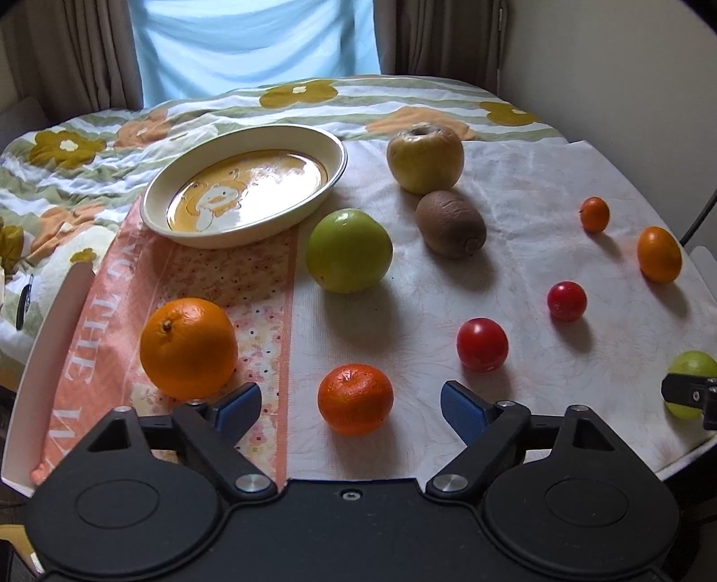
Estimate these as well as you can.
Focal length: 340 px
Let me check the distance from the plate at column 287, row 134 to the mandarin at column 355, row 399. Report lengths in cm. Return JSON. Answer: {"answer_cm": 31.3}
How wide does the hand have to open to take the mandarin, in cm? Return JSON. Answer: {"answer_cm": 3.9}
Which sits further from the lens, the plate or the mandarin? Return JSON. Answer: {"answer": "plate"}
